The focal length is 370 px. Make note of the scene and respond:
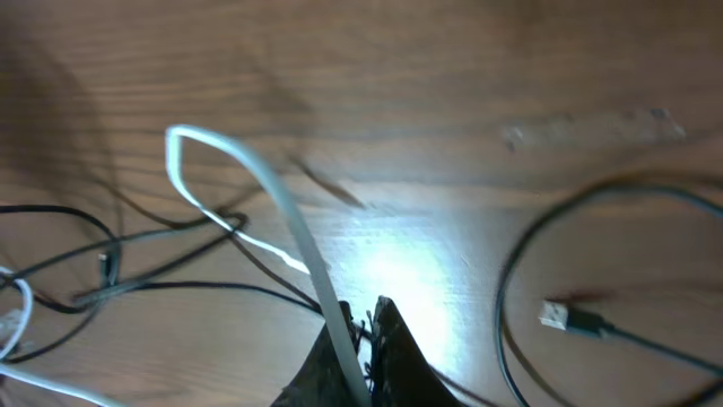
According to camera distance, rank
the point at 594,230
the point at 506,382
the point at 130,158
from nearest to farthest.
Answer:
the point at 594,230 < the point at 506,382 < the point at 130,158

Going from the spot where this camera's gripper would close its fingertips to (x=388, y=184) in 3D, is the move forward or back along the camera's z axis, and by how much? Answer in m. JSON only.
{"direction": "forward", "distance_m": 0.128}

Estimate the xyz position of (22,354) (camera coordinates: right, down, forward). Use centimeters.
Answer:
(-36.7, 16.7, 39.7)

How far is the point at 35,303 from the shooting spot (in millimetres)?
359

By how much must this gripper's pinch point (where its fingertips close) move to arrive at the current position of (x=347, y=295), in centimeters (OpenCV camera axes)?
(-0.7, 3.1, 16.3)

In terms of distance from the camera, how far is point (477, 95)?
0.193 m

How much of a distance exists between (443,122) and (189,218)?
0.195m

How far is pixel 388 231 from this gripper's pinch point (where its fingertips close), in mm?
140

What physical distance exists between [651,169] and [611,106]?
38 mm

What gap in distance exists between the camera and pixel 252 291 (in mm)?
279

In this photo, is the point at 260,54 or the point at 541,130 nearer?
the point at 541,130

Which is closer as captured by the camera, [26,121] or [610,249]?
[610,249]

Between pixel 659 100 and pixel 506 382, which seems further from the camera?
pixel 506 382

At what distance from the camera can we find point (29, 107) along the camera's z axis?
277mm

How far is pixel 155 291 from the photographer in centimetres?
30.8

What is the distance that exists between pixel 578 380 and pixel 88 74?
0.387 metres

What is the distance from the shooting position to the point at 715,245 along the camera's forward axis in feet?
0.612

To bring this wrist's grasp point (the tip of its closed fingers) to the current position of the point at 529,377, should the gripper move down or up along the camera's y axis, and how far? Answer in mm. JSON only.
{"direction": "down", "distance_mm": 81}

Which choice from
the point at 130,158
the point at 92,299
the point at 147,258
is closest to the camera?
the point at 130,158

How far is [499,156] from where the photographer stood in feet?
0.656

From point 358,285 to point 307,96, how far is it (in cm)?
12.8

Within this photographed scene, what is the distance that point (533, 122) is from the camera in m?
0.190

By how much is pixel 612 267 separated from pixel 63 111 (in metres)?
0.382

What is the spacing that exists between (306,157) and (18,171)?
262mm

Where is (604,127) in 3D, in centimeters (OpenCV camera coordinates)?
(12.4, -3.7, 18.2)

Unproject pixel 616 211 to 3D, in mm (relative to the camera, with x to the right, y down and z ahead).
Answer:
(138, 5, 194)

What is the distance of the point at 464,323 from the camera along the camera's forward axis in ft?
0.789
